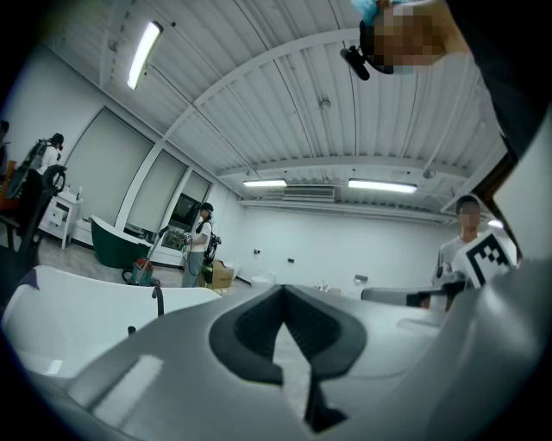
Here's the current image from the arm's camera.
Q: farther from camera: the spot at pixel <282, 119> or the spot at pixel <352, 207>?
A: I think the spot at pixel <352, 207>.
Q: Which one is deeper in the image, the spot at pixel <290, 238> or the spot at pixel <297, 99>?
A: That would be the spot at pixel <290, 238>.
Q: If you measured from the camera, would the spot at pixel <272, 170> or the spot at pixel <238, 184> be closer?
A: The spot at pixel <272, 170> is nearer the lens.
